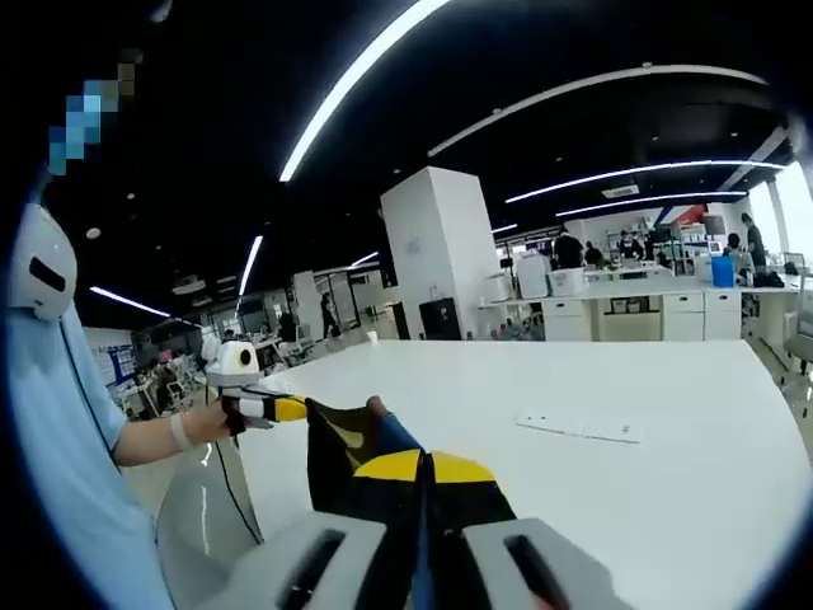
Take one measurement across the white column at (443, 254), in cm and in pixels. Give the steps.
True size ≈ 135.1 cm
Edge pixels: (394, 265), (494, 243)
Size in the image = √((494 − 394)² + (265 − 243)²) = 102 px
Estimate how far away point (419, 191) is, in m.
2.907
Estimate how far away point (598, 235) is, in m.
5.122
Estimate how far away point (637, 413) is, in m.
0.421
